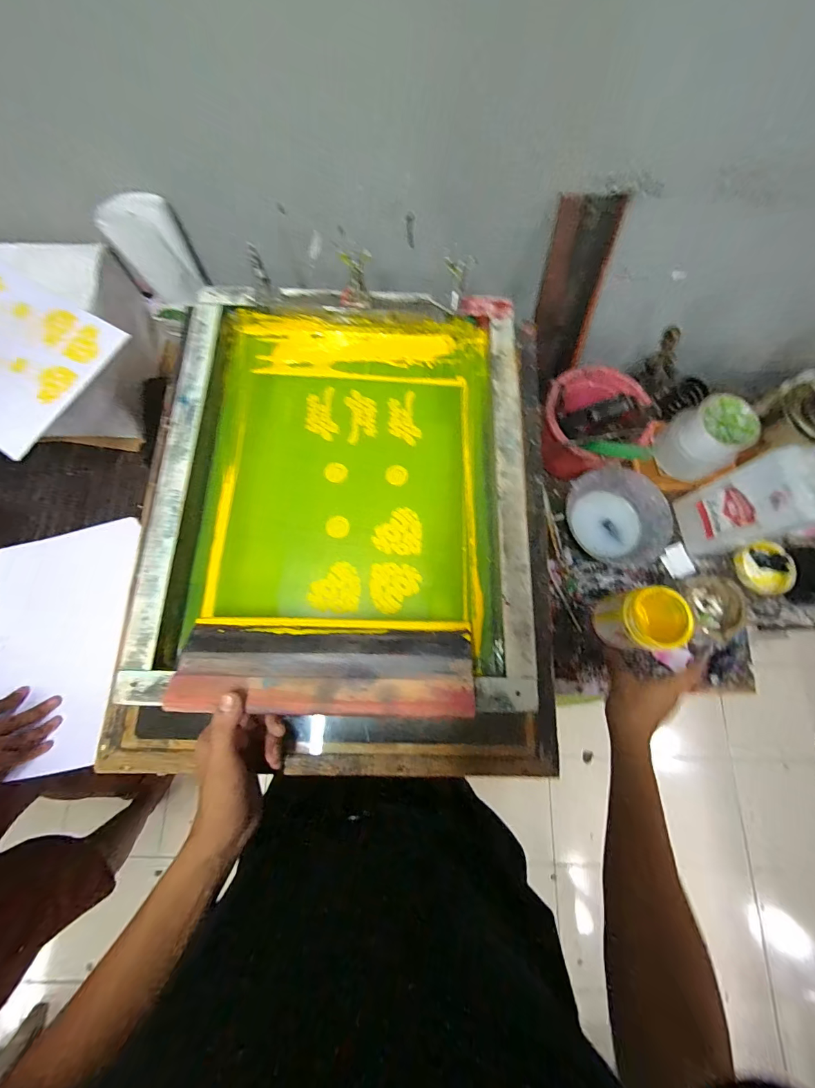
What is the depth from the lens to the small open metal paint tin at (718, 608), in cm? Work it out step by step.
Opposite edges: (715, 575), (715, 641)
True size across the line of sight ≈ 10.2 cm
Size in pixels = 641 - 575 = 66 px
Focal length ≈ 390 px
Distance from the camera = focal length × true size / size in pixels = 390 × 10.2 / 66 = 60.3 cm
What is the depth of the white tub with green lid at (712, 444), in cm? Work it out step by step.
Opposite edges: (657, 469), (754, 410)
True size across the line of sight ≈ 17.2 cm
Size in pixels = √((754 - 657)² + (469 - 410)²) = 114 px
Distance from the camera = focal length × true size / size in pixels = 390 × 17.2 / 114 = 58.8 cm
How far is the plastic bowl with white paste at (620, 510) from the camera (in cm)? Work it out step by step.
Opposite edges: (565, 516), (673, 516)
True size across the line of sight ≈ 17.4 cm
Size in pixels = 673 - 565 = 108 px
Distance from the camera = focal length × true size / size in pixels = 390 × 17.4 / 108 = 62.8 cm
